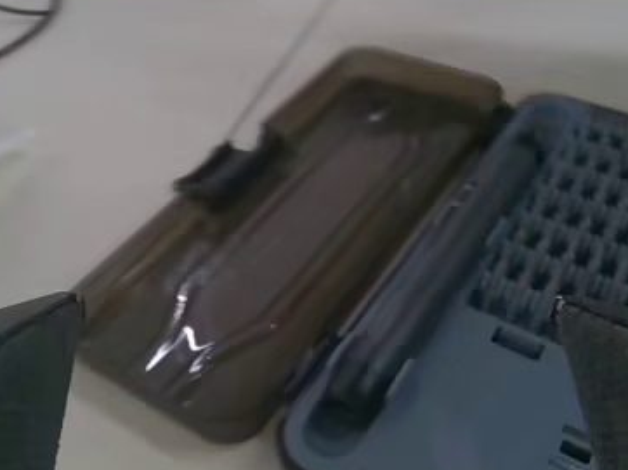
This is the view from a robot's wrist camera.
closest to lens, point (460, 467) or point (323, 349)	point (460, 467)
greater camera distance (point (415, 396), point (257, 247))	point (257, 247)
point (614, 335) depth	9.0 cm
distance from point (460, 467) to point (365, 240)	9.4 cm
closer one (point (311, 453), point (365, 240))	point (311, 453)
